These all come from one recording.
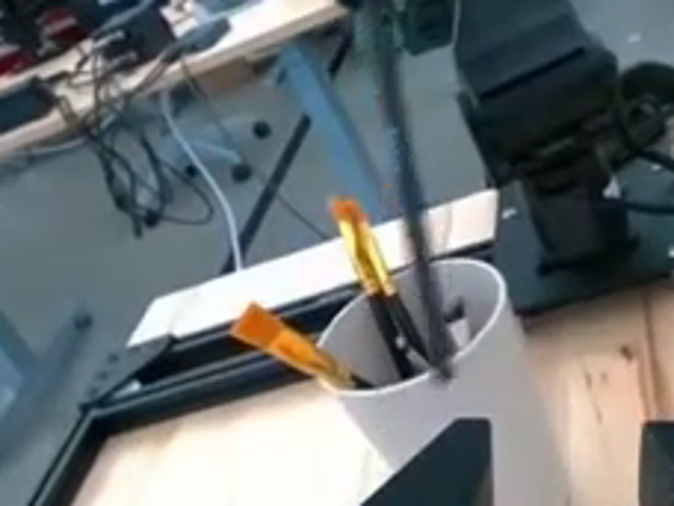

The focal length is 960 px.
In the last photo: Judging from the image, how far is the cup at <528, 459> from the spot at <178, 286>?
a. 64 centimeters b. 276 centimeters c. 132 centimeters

b.

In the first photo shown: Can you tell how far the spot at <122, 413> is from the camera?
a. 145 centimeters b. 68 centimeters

b.

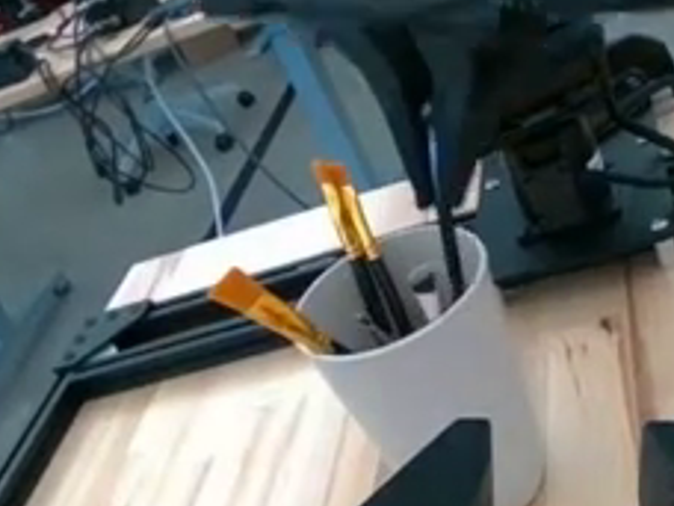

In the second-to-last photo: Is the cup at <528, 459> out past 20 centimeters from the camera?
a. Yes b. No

a.

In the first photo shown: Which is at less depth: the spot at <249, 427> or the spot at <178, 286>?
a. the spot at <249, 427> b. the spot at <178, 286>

a.

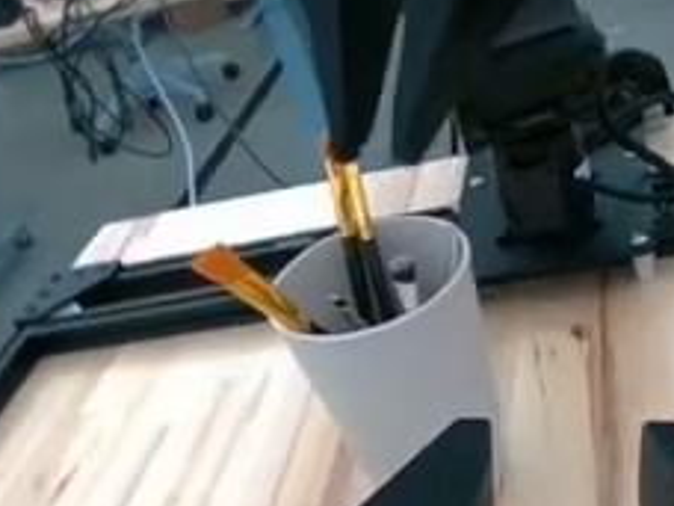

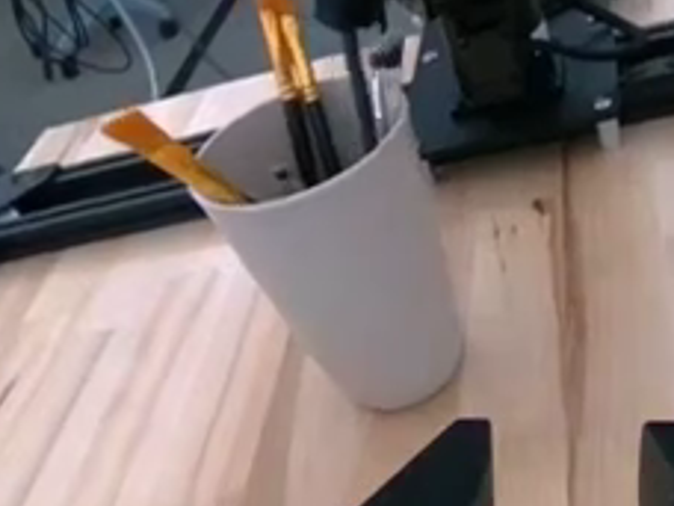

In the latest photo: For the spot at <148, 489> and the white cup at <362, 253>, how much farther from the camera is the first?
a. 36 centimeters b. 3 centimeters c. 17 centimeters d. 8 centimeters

d.

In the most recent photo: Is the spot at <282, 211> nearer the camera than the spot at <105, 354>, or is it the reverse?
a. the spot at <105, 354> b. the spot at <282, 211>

b.

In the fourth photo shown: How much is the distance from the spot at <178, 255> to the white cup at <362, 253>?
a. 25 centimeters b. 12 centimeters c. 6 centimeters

a.

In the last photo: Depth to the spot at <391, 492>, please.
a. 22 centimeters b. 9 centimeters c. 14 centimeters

b.

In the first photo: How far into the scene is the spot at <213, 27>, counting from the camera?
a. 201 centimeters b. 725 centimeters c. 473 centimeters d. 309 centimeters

a.

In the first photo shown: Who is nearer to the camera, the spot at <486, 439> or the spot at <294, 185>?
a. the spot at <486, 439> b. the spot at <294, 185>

a.

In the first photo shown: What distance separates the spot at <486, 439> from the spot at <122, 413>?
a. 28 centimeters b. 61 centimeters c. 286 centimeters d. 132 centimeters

b.

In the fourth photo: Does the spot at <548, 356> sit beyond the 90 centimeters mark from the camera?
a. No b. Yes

a.

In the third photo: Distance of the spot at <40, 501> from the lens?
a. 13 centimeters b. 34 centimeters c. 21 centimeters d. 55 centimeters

d.

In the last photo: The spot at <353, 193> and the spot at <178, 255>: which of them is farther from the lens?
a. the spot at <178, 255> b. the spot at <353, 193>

a.

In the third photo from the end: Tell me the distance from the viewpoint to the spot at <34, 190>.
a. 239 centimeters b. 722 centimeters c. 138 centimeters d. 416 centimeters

d.

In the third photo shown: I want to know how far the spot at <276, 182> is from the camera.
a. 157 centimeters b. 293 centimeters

b.

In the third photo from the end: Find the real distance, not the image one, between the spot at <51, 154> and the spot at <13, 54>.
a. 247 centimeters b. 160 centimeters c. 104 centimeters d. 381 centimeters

a.

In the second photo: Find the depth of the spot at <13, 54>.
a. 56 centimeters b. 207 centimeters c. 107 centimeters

b.

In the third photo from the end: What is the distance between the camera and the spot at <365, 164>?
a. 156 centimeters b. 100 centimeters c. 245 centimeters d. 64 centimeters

c.

